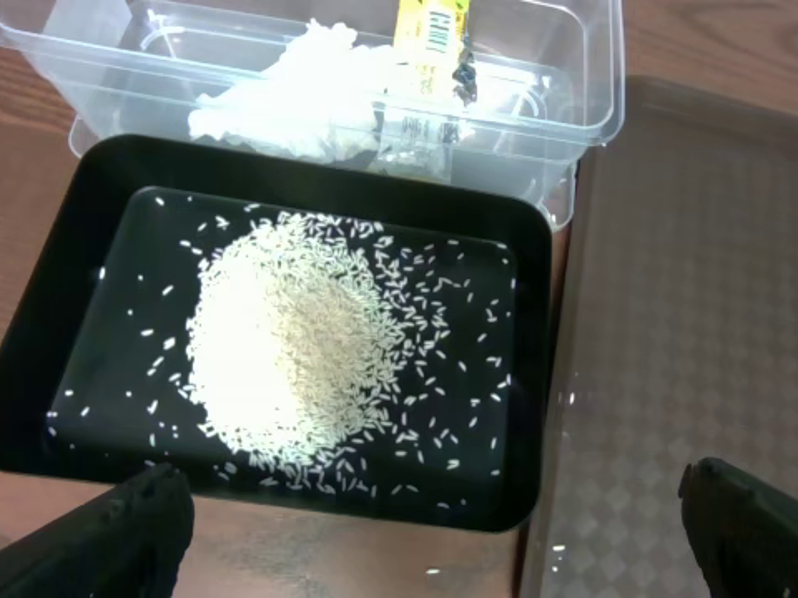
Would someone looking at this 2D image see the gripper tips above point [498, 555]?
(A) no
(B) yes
B
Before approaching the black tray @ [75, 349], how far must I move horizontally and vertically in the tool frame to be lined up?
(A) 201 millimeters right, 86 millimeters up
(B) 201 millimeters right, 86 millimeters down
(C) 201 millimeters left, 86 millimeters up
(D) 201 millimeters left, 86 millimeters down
D
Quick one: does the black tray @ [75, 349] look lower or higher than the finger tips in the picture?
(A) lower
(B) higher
B
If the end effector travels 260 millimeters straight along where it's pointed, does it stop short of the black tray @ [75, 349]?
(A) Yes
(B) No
B
